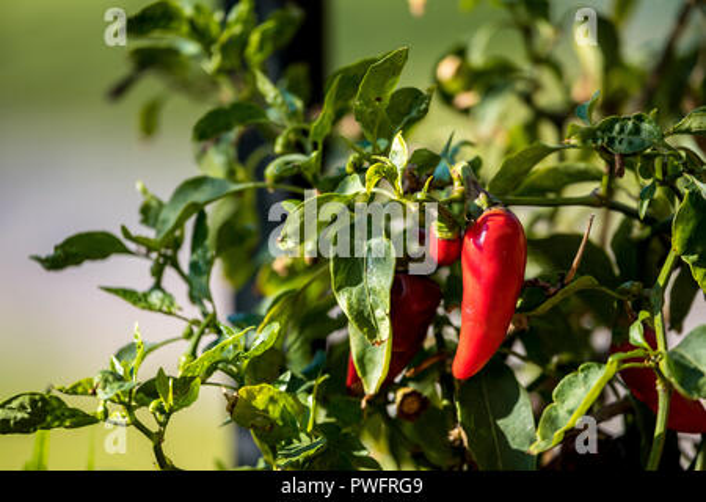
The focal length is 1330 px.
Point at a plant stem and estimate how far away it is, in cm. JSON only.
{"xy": [662, 350], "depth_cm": 47.0}
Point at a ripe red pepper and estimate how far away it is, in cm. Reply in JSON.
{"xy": [488, 287], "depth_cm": 48.5}
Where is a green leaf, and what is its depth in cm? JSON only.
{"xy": [496, 419], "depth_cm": 51.9}
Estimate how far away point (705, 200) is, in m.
0.49
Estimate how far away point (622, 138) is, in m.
0.51
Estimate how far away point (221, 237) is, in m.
0.66
